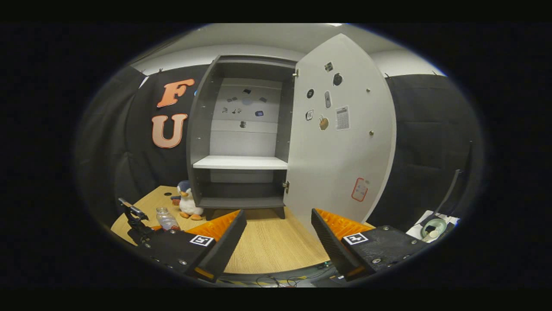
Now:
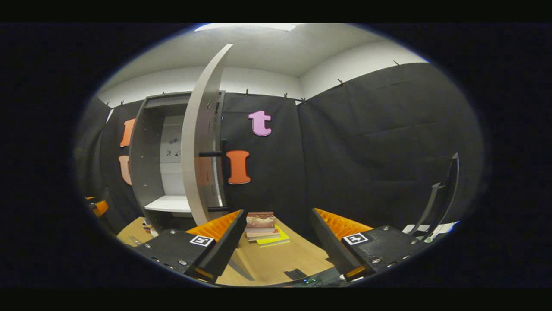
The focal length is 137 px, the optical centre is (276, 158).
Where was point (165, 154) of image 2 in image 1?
[220, 111]
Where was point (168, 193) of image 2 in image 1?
[215, 153]
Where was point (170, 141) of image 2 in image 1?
[228, 99]
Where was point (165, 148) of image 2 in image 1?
[221, 105]
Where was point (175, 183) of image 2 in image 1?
[226, 141]
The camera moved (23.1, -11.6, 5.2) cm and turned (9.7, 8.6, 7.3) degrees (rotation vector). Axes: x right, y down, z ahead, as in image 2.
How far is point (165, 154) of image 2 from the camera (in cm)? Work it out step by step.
Same point in image 1: (220, 111)
Lens distortion: too large to triangulate
Depth by eye ≈ 67.4 cm
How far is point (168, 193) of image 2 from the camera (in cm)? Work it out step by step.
Same point in image 1: (215, 153)
Lens distortion: too large to triangulate
Depth by eye ≈ 66.7 cm
